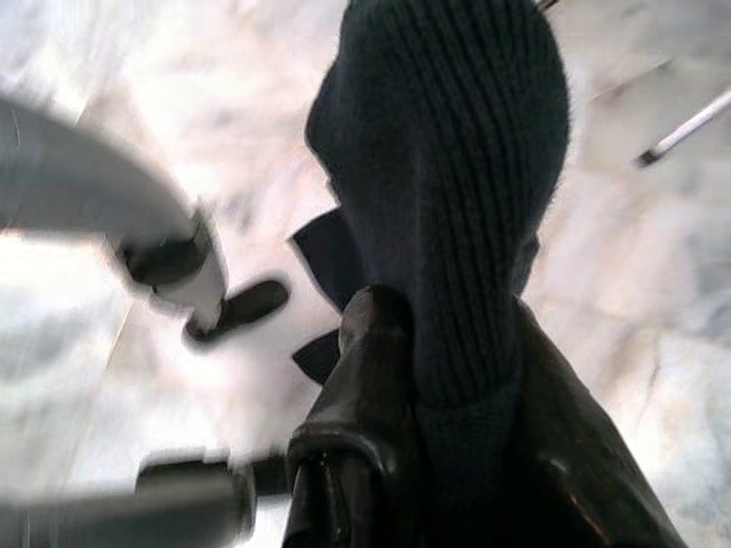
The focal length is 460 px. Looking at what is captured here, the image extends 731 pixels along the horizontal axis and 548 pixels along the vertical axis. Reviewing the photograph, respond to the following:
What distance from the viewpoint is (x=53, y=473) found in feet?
2.363

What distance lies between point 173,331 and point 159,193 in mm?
465

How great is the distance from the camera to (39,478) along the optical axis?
0.719 meters

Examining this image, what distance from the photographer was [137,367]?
76.1cm

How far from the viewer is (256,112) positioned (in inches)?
35.57

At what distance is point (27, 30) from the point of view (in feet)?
3.198

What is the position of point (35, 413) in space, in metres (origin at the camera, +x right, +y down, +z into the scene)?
(-0.543, 0.241, 0.745)

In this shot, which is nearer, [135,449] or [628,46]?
[135,449]

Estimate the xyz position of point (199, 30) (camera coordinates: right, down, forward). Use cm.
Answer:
(-36.1, -50.9, 97.9)

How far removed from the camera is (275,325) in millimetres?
778

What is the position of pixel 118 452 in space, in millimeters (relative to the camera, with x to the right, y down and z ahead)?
(-398, 298, 727)

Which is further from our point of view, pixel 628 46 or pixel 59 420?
pixel 628 46

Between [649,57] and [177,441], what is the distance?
1130 mm

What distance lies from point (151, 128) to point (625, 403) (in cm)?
98.0

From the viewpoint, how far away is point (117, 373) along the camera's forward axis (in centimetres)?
75.9

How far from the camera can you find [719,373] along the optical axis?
0.716 metres

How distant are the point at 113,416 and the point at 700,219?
3.506ft

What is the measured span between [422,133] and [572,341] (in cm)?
76.8

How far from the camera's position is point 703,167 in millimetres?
852

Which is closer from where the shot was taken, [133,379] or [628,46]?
[133,379]

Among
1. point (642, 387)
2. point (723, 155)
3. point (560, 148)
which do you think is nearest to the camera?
point (560, 148)

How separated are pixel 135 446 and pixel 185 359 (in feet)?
0.509

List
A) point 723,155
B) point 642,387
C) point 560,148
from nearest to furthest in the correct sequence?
point 560,148 < point 642,387 < point 723,155
